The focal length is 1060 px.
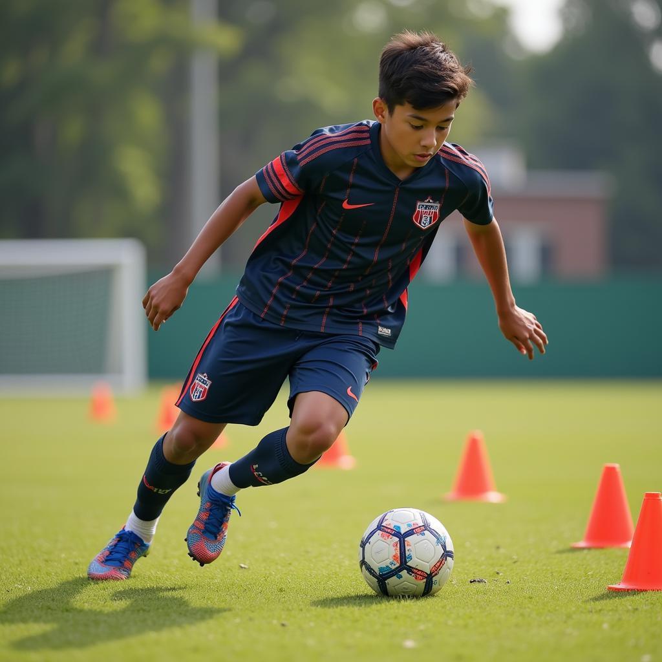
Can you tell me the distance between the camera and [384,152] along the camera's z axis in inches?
174

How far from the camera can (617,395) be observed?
18.0m

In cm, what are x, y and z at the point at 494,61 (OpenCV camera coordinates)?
(1020, -1677, 6575)

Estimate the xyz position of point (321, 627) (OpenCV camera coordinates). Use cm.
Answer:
(-3, 103, 366)

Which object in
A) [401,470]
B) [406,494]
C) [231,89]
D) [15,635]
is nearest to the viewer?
[15,635]

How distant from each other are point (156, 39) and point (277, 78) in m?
6.11

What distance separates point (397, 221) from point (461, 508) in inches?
117

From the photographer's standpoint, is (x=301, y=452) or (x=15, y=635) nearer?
(x=15, y=635)

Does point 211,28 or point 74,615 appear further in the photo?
point 211,28

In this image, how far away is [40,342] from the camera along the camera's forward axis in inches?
772

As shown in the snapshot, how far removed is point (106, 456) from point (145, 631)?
6.62m

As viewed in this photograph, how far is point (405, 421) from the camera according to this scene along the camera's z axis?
44.9 feet

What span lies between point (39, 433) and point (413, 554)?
351 inches

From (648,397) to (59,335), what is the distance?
34.8ft

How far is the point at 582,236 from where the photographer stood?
1577 inches

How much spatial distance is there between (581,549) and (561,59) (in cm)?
5388

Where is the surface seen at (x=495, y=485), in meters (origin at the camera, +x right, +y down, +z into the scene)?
(1.25, 1.18, 8.05)

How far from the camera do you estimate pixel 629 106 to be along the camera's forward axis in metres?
52.6

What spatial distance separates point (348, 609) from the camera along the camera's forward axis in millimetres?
3947

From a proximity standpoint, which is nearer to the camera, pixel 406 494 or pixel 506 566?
pixel 506 566

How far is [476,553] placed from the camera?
525 centimetres

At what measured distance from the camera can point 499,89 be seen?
216 ft

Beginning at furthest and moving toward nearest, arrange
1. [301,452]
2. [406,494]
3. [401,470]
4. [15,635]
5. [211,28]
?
[211,28] → [401,470] → [406,494] → [301,452] → [15,635]
